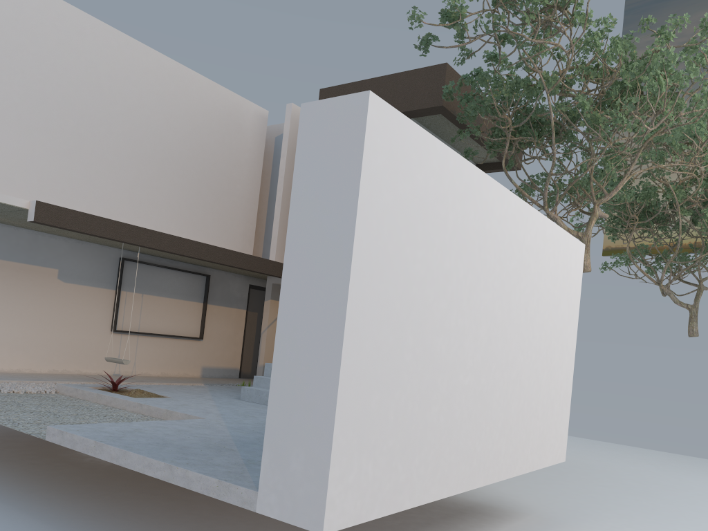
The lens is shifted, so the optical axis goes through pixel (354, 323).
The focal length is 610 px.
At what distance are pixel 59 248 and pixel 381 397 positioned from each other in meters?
7.98

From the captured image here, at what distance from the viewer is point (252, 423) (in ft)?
20.1

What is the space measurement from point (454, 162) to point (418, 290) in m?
0.95

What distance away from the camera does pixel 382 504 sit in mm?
3617

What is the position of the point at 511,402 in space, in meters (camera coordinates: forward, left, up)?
(5.20, -1.35, -0.67)

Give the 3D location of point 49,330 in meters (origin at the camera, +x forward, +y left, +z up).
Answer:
(9.63, 4.81, -0.12)

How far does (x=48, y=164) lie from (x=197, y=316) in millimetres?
3810

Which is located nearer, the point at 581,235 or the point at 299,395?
the point at 299,395

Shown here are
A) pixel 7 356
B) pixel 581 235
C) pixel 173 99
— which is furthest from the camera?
pixel 173 99

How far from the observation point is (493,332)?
15.7 feet

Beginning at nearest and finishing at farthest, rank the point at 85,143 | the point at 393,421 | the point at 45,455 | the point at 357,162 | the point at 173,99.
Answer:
the point at 357,162 < the point at 393,421 < the point at 45,455 < the point at 85,143 < the point at 173,99

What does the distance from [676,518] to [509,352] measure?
13.0ft

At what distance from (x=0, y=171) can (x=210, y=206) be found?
394 centimetres

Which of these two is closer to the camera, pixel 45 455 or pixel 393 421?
pixel 393 421

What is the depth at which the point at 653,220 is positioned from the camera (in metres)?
14.4

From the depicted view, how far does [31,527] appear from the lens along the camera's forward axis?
15.3ft

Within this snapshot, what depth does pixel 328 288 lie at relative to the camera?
3299 mm

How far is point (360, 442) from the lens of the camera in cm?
340

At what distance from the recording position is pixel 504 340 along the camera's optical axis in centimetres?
498

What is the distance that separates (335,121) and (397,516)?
4.09 m

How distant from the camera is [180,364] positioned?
1173 cm

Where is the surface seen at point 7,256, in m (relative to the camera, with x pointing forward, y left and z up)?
(9.06, 5.14, 0.98)

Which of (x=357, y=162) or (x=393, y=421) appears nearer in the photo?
(x=357, y=162)
